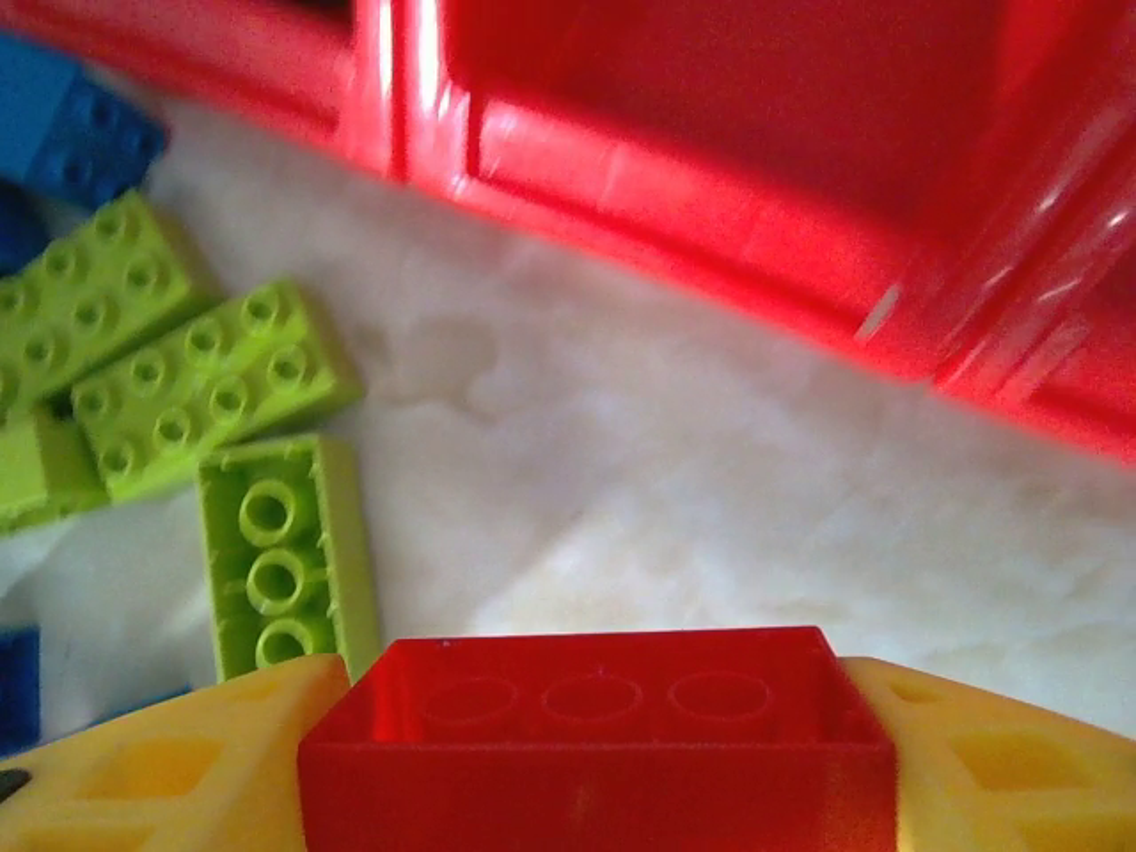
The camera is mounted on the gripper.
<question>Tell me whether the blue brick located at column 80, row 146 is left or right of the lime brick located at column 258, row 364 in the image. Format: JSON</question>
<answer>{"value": "left"}</answer>
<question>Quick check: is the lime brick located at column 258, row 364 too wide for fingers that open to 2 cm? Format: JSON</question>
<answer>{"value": true}</answer>
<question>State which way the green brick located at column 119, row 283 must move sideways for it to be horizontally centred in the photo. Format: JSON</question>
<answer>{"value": "right"}</answer>
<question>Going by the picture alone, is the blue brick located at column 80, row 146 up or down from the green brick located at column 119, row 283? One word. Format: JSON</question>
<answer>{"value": "up"}</answer>
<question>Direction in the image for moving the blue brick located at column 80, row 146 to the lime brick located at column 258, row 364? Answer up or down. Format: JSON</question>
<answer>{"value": "down"}</answer>
